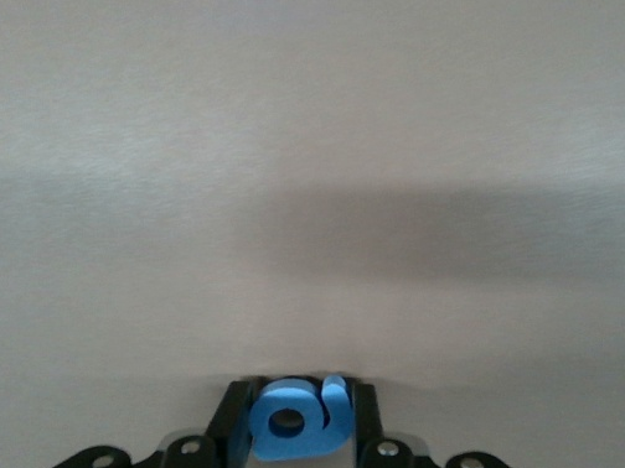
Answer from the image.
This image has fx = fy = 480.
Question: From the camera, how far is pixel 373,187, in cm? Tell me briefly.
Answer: The camera sees pixel 373,187 at a depth of 15.3 centimetres.

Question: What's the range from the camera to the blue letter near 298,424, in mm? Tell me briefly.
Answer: Looking through the camera, the blue letter near 298,424 is about 153 millimetres away.

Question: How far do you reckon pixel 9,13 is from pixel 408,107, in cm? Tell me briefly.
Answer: Straight-line distance, pixel 9,13 to pixel 408,107: 12.9 centimetres.

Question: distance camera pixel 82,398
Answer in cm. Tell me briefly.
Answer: The depth of pixel 82,398 is 16.5 centimetres.

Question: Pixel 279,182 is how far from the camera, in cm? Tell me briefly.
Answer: From where the picture was taken, pixel 279,182 is about 15.5 centimetres away.

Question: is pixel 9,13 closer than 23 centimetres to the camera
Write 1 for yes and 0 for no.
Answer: 1

